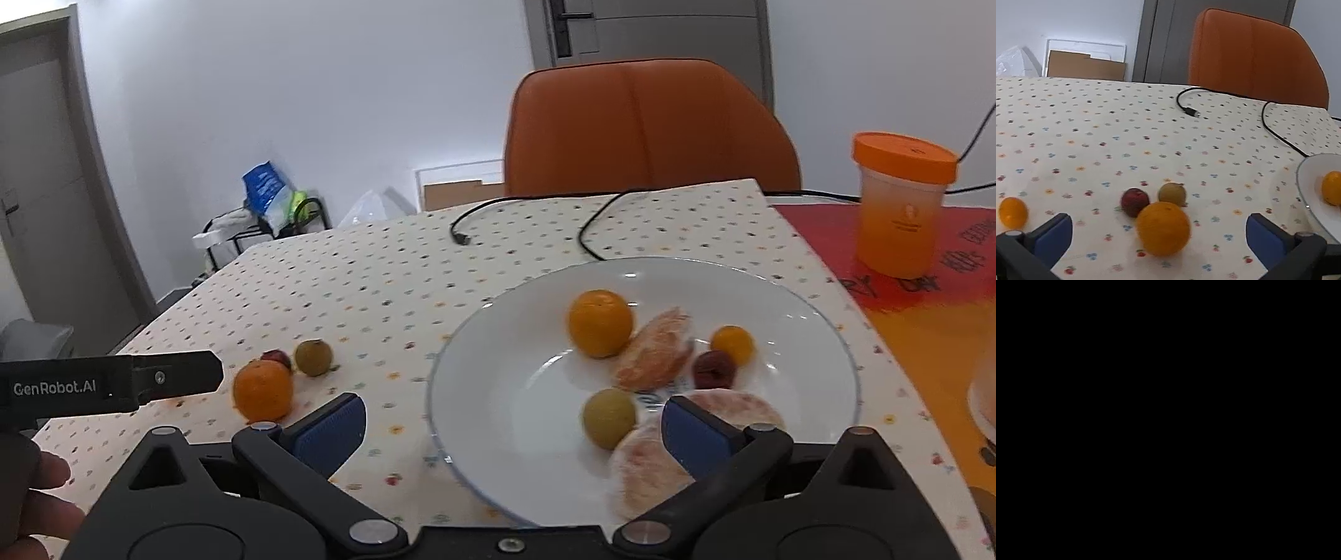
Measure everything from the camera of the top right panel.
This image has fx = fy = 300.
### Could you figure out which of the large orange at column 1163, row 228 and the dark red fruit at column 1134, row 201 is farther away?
dark red fruit

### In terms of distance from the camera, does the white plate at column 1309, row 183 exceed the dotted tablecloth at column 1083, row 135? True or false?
false

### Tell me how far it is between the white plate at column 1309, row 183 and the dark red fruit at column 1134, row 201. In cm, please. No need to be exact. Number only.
19

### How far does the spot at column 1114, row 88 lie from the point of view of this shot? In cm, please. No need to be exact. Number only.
50

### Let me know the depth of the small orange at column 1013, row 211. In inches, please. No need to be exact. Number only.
8

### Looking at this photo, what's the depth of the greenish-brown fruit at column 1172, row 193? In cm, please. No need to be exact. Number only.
26

